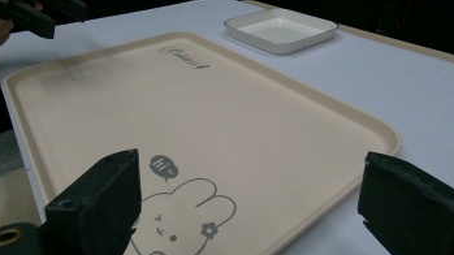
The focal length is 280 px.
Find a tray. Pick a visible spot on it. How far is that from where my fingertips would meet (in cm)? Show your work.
Where the fingertips would meet: at (244, 159), depth ≈ 11.2 cm
Tray: at (280, 30), depth ≈ 48.5 cm
Ahead = object depth - fingertip depth = 48.5 - 11.2 = 37.3 cm
Right of the fingertips ≈ 9.2 cm
Down from the fingertips ≈ -20.0 cm
Straight-line distance = sqrt(ahead^2 + right^2 + down^2) = sqrt(37.3^2 + 9.2^2 + (-20.0)^2) = 43.3 cm
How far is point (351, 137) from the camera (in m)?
0.255
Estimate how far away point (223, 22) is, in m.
0.527
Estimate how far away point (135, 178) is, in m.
0.090
